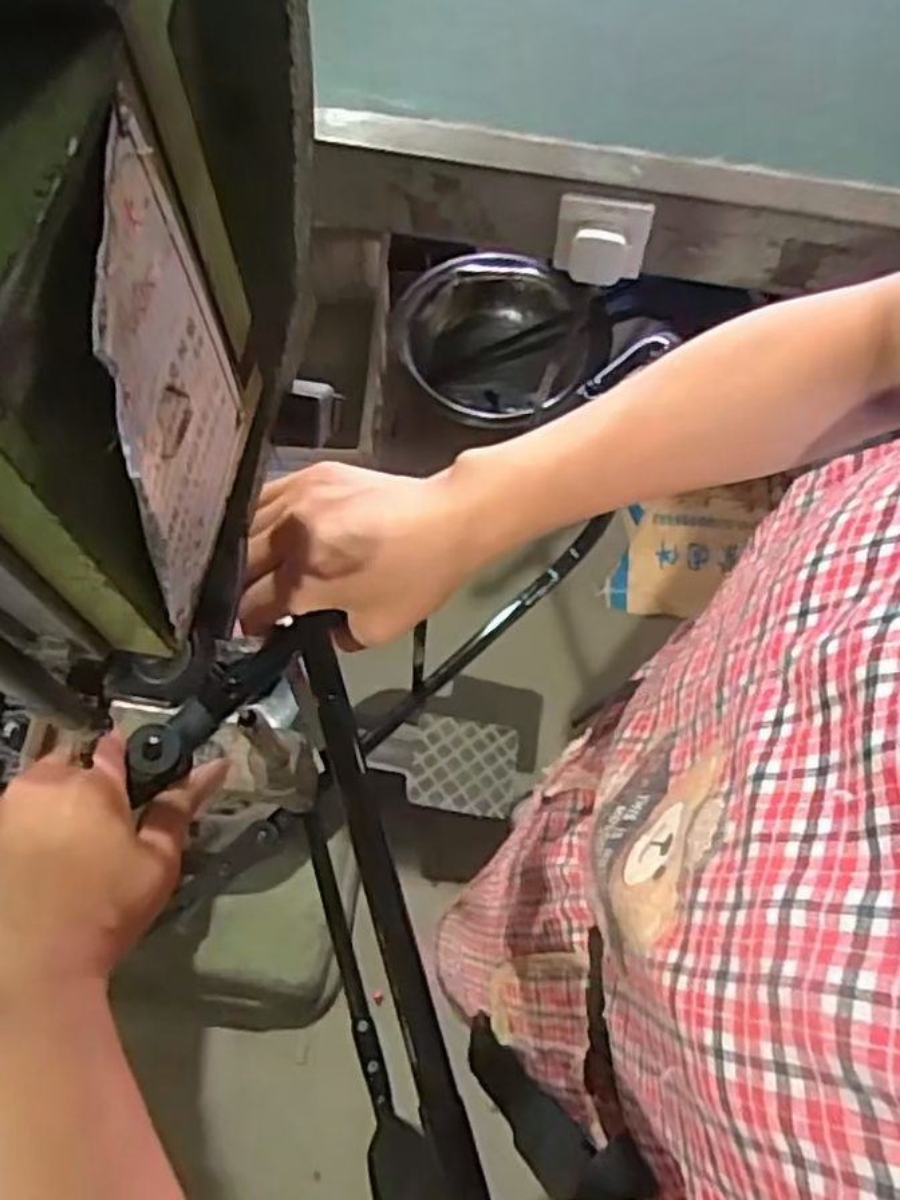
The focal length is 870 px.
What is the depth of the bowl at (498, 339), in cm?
163.6
